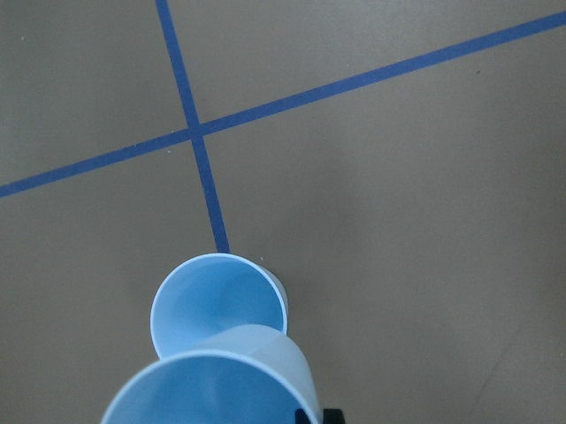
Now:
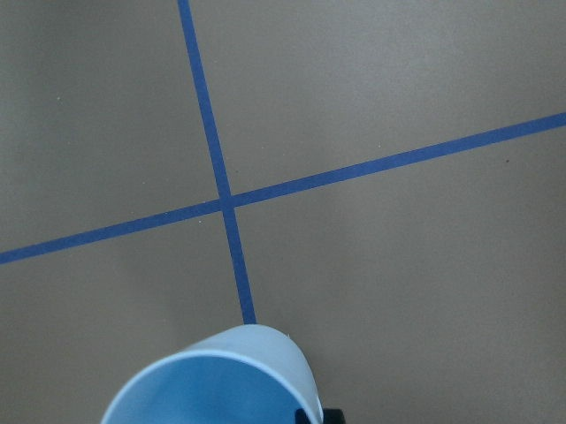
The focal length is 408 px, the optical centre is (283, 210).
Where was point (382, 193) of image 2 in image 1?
[352, 113]
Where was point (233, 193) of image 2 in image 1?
[201, 122]
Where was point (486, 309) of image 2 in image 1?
[459, 222]
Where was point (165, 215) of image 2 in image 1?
[134, 147]
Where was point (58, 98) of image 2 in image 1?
[22, 37]
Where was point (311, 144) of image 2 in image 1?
[279, 67]
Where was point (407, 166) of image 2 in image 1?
[376, 84]
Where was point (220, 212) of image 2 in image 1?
[189, 141]
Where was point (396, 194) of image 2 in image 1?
[366, 113]
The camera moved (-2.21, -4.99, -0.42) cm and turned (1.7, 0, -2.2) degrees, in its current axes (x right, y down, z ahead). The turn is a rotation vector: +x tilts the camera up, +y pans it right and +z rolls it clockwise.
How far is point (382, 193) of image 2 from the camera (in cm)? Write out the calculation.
Match in image 1: (352, 113)
Lens distortion: small
Corrected for the turn = (352, 113) rotated by (-1.7, 0, 2.2) degrees = (355, 128)
Disparity in y = 128 − 193 = -65 px
Pixels from centre = 128 − 210 = -82 px
Depth = (focal length × move down − pixels from centre × move ahead) ÷ disparity = (408 × (-4.99) − (-82) × (-0.42)) ÷ (-65) = (-2035.92 − 34.44) ÷ (-65) = -2070.36 ÷ (-65) = 31.9 cm
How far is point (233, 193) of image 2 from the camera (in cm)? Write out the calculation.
Match in image 1: (201, 122)
Lens distortion: small
Corrected for the turn = (201, 122) rotated by (-1.7, 0, 2.2) degrees = (205, 132)
Disparity in y = 132 − 193 = -61 px
Pixels from centre = 132 − 210 = -78 px
Depth = (focal length × move down − pixels from centre × move ahead) ÷ disparity = (408 × (-4.99) − (-78) × (-0.42)) ÷ (-61) = (-2035.92 − 32.76) ÷ (-61) = -2068.68 ÷ (-61) = 33.9 cm
